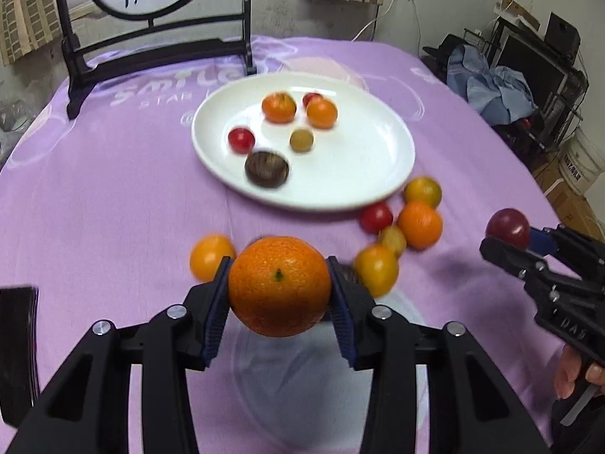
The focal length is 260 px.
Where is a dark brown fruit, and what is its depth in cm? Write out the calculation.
Location: (266, 169)
Endpoints: (245, 162), (287, 176)
Size in the image = sqrt((287 - 245)**2 + (176 - 162)**2) = 44 px
Real size ~ 4.1 cm
Distance = focal length * real size / size in the image = 260 * 4.1 / 44 = 24.2 cm
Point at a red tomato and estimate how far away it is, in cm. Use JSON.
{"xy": [376, 218], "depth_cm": 21.4}
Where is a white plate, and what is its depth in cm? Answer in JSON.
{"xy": [360, 161], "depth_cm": 28.2}
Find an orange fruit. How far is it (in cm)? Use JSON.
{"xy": [278, 278], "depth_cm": 9.3}
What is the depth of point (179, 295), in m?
0.183
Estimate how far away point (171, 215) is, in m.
0.228
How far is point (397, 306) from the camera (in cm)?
18.4
